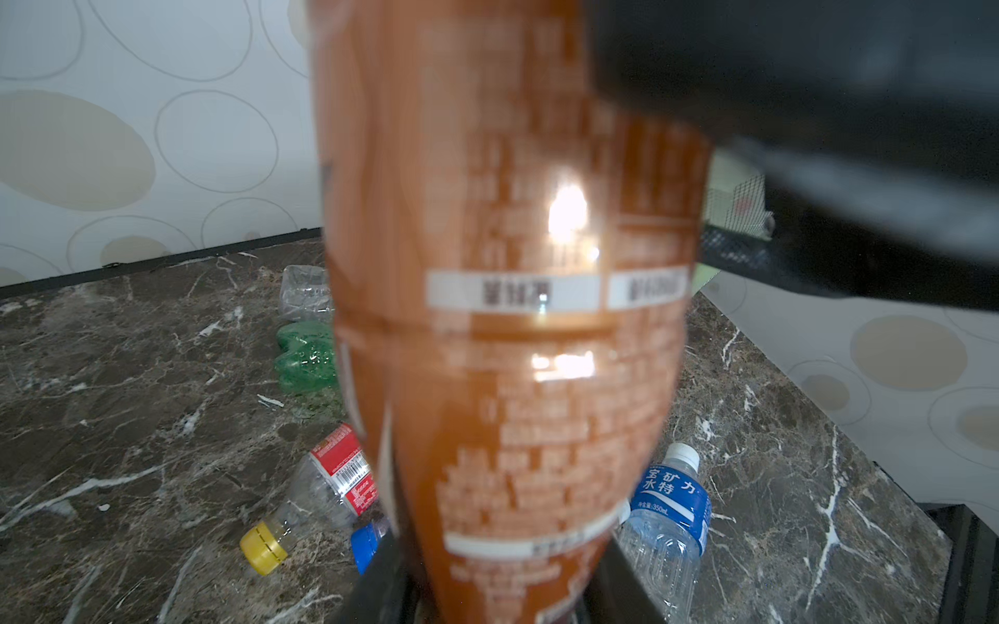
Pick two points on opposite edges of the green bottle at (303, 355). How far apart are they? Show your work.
Real span ≈ 5.9 cm
Edge pixels: (301, 322), (307, 391)
Apparent span = √((307 - 301)² + (391 - 322)²) = 69 px
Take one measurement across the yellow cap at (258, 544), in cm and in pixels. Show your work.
Real span ≈ 2.9 cm
Edge pixels: (248, 531), (275, 567)
Apparent span = √((275 - 248)² + (567 - 531)²) = 45 px
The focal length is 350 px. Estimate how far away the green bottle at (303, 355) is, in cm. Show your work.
Distance from the camera = focal length × real span / apparent span = 350 × 5.9 / 69 = 29.9 cm
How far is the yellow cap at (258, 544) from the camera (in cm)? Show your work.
Distance from the camera = focal length × real span / apparent span = 350 × 2.9 / 45 = 22.6 cm
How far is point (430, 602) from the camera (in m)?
0.061
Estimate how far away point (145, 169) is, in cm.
34.9
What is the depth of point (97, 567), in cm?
23.9
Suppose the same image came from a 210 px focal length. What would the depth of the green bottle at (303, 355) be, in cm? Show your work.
Distance from the camera = focal length × real span / apparent span = 210 × 5.9 / 69 = 18.0 cm
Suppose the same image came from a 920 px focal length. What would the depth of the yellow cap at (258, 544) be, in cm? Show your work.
Distance from the camera = focal length × real span / apparent span = 920 × 2.9 / 45 = 59.3 cm
